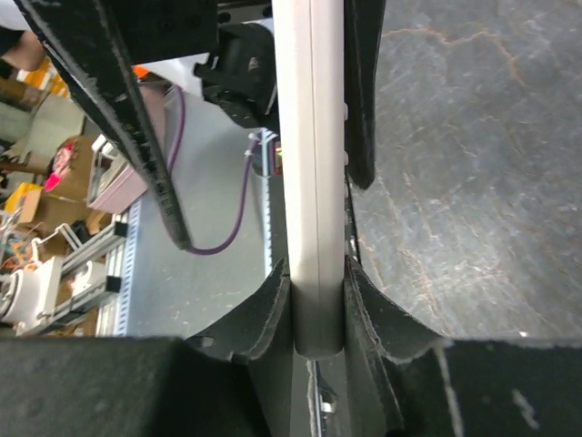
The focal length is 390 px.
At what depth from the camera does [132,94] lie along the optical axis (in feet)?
0.375

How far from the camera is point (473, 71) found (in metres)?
0.345

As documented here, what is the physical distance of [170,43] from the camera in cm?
15.8

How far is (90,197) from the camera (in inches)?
31.69

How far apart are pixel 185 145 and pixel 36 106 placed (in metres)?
5.012

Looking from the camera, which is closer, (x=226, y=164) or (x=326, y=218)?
(x=326, y=218)

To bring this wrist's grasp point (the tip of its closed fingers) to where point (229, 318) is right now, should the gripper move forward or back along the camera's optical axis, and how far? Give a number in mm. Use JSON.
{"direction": "back", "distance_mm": 60}

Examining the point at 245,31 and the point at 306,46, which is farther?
the point at 245,31

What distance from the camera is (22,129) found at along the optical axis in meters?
4.632

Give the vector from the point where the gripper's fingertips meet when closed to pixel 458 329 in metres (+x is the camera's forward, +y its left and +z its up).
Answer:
(0.145, -0.119, -0.068)

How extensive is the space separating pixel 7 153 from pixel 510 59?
541.7 centimetres

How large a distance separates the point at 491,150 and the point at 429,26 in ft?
0.543

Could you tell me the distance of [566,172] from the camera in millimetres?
269

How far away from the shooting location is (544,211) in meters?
0.272

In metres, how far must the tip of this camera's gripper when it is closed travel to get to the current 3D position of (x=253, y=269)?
0.343

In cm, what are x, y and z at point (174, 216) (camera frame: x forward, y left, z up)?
(13.0, 3.7, 0.1)

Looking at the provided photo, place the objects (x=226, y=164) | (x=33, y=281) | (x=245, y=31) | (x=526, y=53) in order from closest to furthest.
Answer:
(x=526, y=53)
(x=245, y=31)
(x=226, y=164)
(x=33, y=281)

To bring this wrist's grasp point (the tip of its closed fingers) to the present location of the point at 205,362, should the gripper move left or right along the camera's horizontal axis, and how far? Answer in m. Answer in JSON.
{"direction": "left", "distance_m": 0.019}

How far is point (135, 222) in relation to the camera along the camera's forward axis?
0.765 metres

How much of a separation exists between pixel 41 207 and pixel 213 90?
303.1 cm

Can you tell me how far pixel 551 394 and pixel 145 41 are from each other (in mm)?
165

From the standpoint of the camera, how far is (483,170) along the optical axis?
313 millimetres

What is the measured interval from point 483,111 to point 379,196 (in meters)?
0.120

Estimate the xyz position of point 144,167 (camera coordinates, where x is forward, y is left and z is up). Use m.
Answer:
(0.122, 0.044, 0.016)

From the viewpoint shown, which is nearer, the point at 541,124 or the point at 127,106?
the point at 127,106

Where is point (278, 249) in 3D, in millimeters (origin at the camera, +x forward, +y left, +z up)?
(461, 13, -37)

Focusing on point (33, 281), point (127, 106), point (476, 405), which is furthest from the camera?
point (33, 281)
